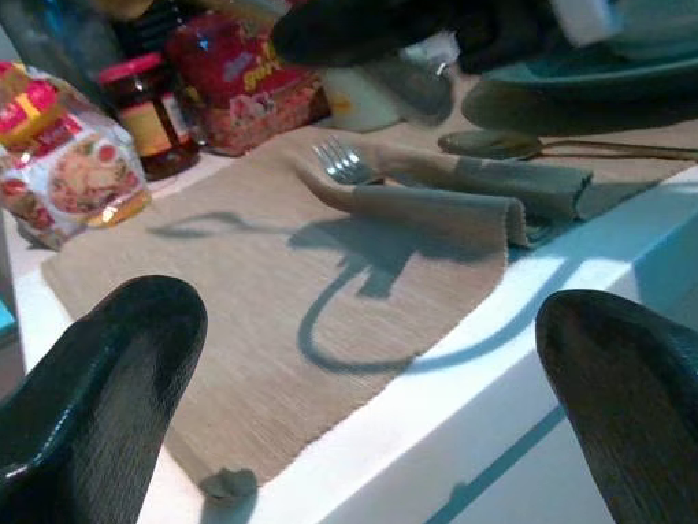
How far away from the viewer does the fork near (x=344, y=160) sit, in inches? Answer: The range from the camera to the fork near (x=344, y=160) is 15.2 inches.
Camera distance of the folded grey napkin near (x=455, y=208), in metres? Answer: The range from the camera to the folded grey napkin near (x=455, y=208) is 0.259 metres.
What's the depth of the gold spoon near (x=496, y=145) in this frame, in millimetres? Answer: The distance between the lens and the gold spoon near (x=496, y=145) is 333 millimetres.
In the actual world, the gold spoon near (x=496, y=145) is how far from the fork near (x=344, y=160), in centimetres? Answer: From the gold spoon near (x=496, y=145) to the fork near (x=344, y=160) it is 10.5 centimetres.
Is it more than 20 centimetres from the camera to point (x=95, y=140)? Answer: Yep
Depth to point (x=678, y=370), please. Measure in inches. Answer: The camera sees point (x=678, y=370) at a depth of 2.8 inches.
